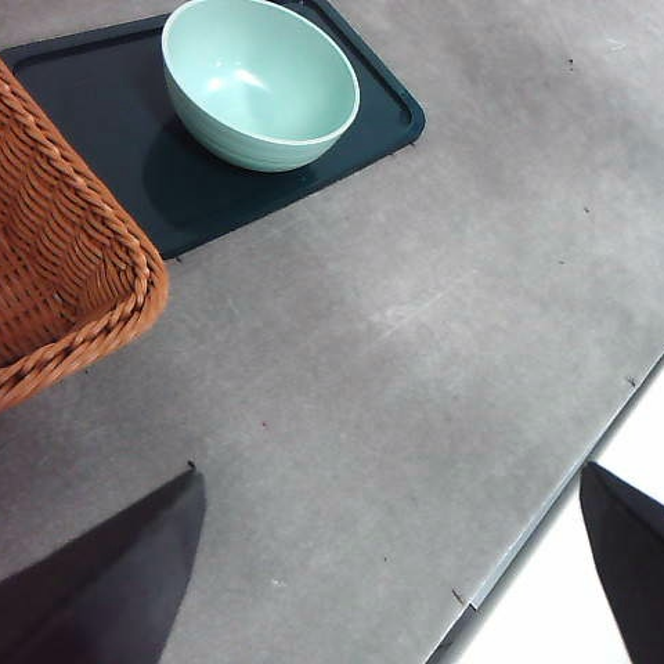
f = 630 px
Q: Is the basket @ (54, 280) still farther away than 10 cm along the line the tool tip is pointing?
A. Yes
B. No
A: A
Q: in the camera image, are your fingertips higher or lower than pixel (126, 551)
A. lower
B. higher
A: B
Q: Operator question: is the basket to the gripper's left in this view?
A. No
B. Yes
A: B
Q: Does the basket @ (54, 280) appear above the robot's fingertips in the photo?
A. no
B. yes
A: B
